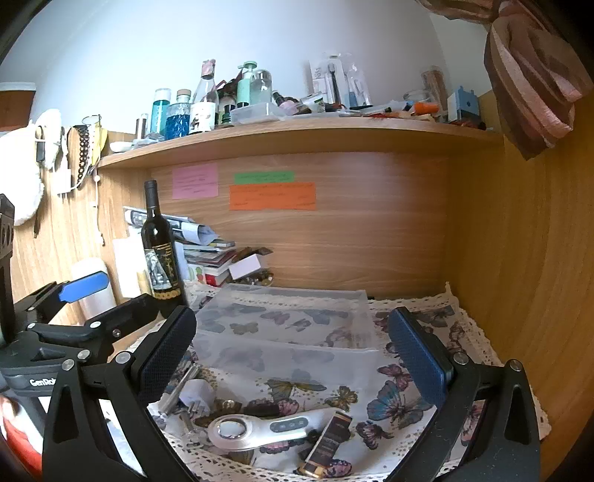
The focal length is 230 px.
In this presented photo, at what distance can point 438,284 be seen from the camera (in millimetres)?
469

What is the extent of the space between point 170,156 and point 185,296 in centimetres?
29.7

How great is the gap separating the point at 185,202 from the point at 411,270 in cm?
59.4

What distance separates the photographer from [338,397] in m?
0.239

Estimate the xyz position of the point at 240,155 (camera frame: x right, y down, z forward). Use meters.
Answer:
(-0.110, -0.197, 0.461)

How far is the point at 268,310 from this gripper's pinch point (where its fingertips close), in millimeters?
347

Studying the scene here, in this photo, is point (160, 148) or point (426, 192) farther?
point (426, 192)

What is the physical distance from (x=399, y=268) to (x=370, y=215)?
0.469 ft

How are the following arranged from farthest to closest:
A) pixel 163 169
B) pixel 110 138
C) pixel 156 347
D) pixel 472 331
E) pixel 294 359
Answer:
pixel 163 169, pixel 110 138, pixel 472 331, pixel 294 359, pixel 156 347

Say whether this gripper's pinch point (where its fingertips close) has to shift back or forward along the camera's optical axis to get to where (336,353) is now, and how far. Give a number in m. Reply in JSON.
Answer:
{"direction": "forward", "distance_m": 0.111}

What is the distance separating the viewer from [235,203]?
0.530m

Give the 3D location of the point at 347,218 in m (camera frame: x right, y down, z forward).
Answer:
(0.123, -0.061, 0.490)

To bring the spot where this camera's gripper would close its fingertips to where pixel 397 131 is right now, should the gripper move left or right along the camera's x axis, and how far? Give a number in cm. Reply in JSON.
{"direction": "right", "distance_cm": 14.0}

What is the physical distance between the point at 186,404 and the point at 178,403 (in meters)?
0.016

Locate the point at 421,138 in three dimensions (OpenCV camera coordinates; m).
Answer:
(0.196, -0.161, 0.277)

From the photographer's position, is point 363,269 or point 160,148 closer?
point 160,148

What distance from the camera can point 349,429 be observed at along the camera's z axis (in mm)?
189

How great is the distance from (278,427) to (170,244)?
1.223ft

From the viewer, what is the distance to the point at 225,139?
11.78 inches

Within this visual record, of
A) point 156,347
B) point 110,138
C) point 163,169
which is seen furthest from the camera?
point 163,169

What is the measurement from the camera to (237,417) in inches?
7.20

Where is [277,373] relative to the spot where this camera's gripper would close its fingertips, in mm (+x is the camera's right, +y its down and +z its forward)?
(-19, 133, 141)

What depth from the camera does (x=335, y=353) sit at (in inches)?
9.48

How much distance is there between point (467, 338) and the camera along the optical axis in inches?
11.52

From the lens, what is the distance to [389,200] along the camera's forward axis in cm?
46.0

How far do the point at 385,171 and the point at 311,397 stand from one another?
1.453 feet
